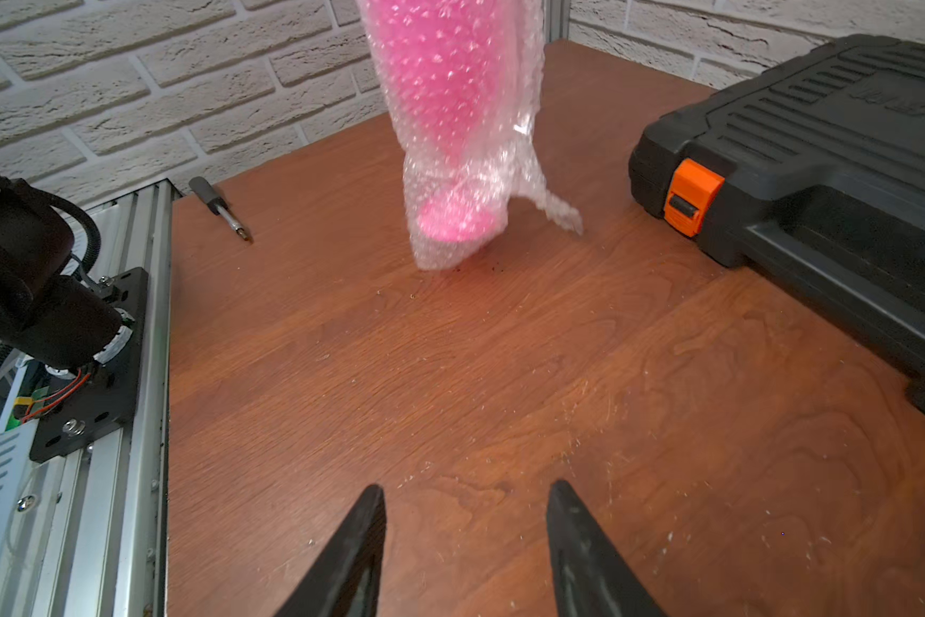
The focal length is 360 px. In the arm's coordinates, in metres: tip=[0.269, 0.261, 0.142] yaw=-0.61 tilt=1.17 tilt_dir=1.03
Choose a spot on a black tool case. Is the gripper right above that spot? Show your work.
Black tool case: at (850, 146)
Going straight down, the gripper lands at: (508, 566)
Error right in the picture ≈ 0.246 m
Error up in the picture ≈ 0.206 m
Picture right, in the arm's axes = (cos(yaw), sin(yaw)) = (cos(-0.61), sin(-0.61)) = (0.820, -0.573)
Picture up, in the arm's axes = (-sin(yaw), cos(yaw)) = (0.573, 0.820)
Move = error right · picture right + error up · picture up = 0.246 · (0.820, -0.573) + 0.206 · (0.573, 0.820) = (0.320, 0.028) m
Goal = tip + move = (0.269, 0.261) + (0.320, 0.028) = (0.589, 0.289) m
Distance to move = √(0.320² + 0.028²) = 0.321 m
Lined up (within 0.02 m)? 0.321 ≥ 0.02, so no
